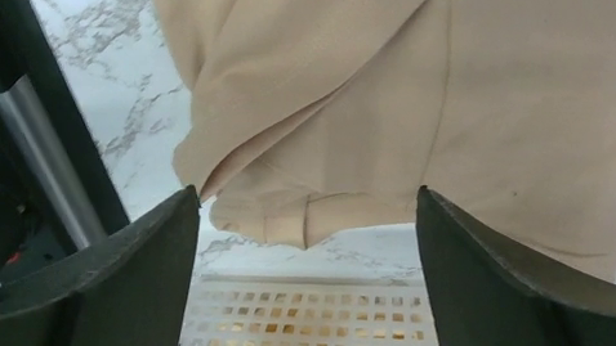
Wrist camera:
Along the approach vector, what's the offset from the TCP to the cloth at x=447, y=7?

3.9 inches more.

How far left or right should I steer the arm to line up with the cloth at x=447, y=7?

2.4 inches to the right, roughly.

